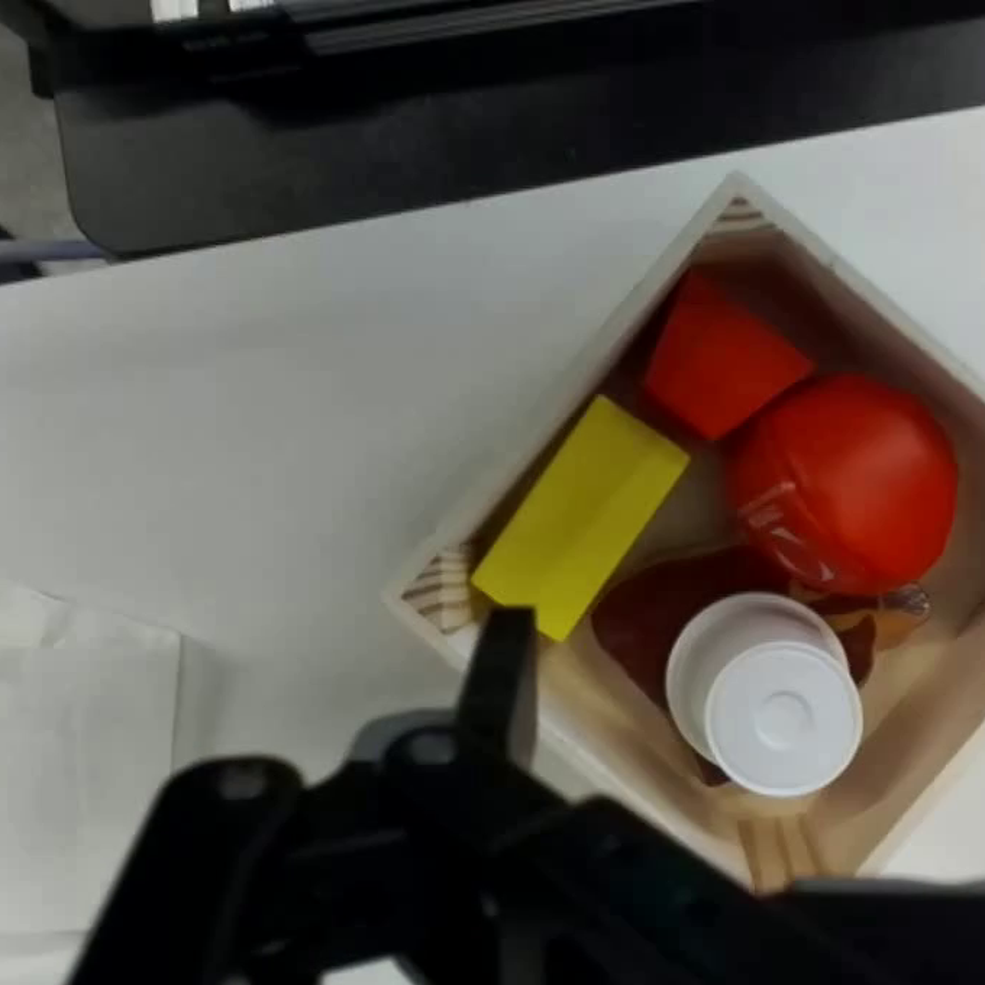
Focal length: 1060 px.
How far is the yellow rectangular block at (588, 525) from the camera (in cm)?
27.4
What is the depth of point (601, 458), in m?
0.28
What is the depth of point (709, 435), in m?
0.26
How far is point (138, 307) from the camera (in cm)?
30.9
